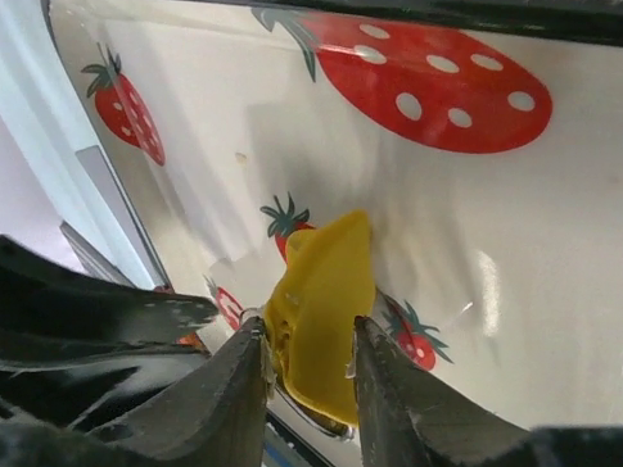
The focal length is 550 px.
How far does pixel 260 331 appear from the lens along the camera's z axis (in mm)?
127

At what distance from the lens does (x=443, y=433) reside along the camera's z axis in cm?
7.1

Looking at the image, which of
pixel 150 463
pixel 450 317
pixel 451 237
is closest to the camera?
pixel 150 463

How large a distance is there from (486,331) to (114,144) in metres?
0.232

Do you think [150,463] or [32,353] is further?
[32,353]

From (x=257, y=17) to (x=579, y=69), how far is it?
0.292 ft

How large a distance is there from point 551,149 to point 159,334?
0.250 metres

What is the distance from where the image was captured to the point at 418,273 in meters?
0.168

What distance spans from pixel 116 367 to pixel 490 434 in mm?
224

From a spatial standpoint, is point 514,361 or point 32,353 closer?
point 514,361

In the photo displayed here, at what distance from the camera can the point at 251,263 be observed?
0.277 metres

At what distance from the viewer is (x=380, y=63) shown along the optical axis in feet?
0.436

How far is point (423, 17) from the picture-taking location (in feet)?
0.333

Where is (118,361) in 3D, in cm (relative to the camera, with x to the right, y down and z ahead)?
(-9.0, 6.0, 25.5)

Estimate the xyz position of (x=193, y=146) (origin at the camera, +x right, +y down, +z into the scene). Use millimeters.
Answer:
(-53, -39, 251)

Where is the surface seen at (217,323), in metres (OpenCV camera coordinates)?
(-0.067, 0.064, 0.391)

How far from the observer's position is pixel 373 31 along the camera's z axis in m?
0.119

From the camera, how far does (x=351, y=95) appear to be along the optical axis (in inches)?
5.82

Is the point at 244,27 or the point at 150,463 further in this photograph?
the point at 244,27

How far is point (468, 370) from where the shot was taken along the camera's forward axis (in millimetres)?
175

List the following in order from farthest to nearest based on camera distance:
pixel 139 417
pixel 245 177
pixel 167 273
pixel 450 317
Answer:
1. pixel 167 273
2. pixel 245 177
3. pixel 450 317
4. pixel 139 417

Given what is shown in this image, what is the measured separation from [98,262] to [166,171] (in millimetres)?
464

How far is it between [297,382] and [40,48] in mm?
324
